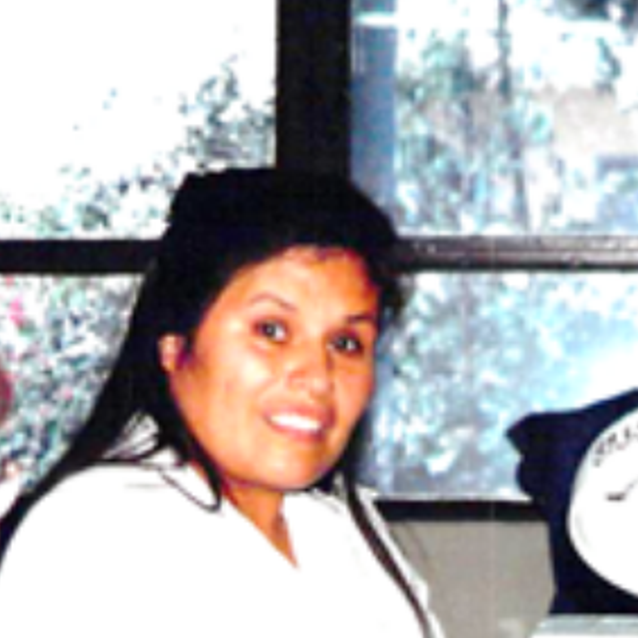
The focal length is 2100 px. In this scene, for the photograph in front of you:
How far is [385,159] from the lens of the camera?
3.67 metres

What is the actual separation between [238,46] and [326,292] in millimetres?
2018

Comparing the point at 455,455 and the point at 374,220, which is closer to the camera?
the point at 374,220

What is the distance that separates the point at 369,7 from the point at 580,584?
5.25 feet

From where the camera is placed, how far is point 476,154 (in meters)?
3.65

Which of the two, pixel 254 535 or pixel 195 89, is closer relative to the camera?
pixel 254 535

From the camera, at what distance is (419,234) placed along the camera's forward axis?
365cm

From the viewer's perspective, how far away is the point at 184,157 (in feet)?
12.3

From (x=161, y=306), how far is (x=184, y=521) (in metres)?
0.23

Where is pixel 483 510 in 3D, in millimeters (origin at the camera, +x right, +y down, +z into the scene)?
(285, 332, 3637)

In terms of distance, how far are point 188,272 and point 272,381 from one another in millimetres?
119

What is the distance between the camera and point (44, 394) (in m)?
3.74

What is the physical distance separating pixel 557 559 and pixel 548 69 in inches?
54.1

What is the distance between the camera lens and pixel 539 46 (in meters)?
3.65

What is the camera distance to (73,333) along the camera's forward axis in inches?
147

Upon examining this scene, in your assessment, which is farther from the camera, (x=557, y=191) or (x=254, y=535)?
(x=557, y=191)

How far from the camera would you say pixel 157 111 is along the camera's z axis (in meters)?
3.76

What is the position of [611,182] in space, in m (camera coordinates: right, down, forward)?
(0.50, -0.23, 3.62)

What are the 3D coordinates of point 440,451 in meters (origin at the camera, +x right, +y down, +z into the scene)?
(0.21, 0.23, 3.68)

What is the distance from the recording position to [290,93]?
366 cm

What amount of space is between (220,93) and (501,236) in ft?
1.85
